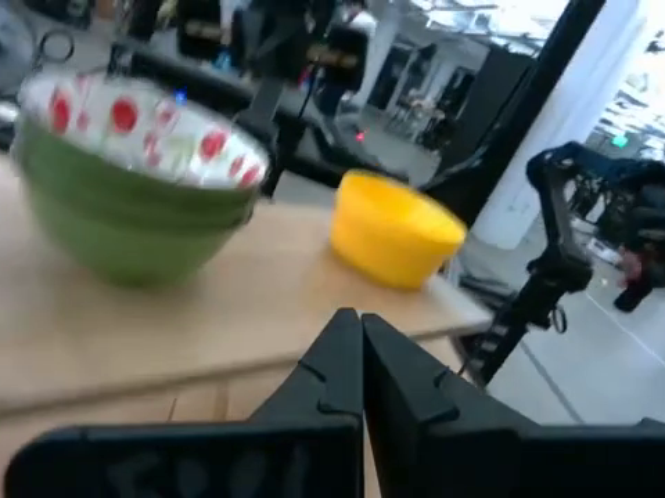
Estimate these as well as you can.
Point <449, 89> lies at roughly 367.6 centimetres from the camera.
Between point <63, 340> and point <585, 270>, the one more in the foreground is point <63, 340>.
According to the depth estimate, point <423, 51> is 366.7 centimetres from the camera.
